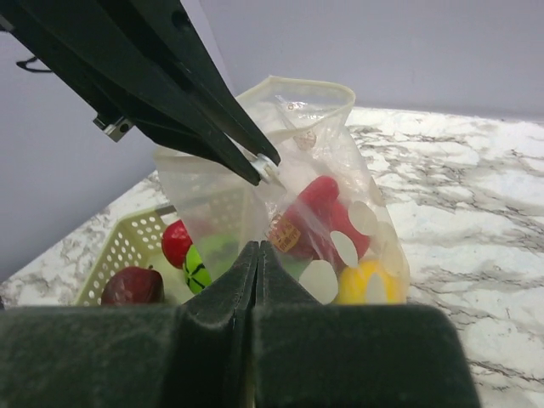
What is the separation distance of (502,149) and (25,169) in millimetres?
834

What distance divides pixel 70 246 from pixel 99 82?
23.30 inches

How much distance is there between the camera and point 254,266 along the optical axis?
4.40 inches

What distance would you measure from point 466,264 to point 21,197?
770 millimetres

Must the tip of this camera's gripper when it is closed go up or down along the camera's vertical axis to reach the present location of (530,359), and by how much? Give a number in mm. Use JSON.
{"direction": "down", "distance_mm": 108}

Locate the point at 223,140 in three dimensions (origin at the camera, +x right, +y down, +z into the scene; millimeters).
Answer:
(-25, -33, 168)

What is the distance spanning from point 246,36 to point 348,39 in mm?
280

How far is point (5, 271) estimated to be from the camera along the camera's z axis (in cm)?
66.3

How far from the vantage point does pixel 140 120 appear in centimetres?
18.3

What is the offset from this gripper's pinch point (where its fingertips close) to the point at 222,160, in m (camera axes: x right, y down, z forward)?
(-0.021, -0.044, 0.028)

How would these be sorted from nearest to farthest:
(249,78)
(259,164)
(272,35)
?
(259,164) → (272,35) → (249,78)

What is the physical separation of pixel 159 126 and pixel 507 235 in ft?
1.243

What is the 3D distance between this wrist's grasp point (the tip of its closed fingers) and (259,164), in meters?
0.050

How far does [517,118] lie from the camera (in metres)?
0.518

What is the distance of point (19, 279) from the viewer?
1.998 ft

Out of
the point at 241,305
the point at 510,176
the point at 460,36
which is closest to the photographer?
the point at 241,305

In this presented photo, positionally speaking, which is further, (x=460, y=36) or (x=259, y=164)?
(x=460, y=36)

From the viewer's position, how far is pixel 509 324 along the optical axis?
0.979ft

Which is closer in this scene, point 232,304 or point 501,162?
point 232,304

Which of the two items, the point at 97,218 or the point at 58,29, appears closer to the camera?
the point at 58,29

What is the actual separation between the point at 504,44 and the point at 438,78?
0.349ft

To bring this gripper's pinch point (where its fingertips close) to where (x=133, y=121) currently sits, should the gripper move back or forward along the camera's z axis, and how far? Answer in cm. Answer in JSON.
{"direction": "forward", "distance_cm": 3.8}

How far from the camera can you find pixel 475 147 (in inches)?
19.46

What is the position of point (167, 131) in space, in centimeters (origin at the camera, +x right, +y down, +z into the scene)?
(-6.0, -4.2, 18.8)

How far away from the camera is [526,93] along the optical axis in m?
0.495

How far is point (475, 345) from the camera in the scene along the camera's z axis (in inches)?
11.59

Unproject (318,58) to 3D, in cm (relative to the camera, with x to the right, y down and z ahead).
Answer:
(9.3, -31.1, 70.2)
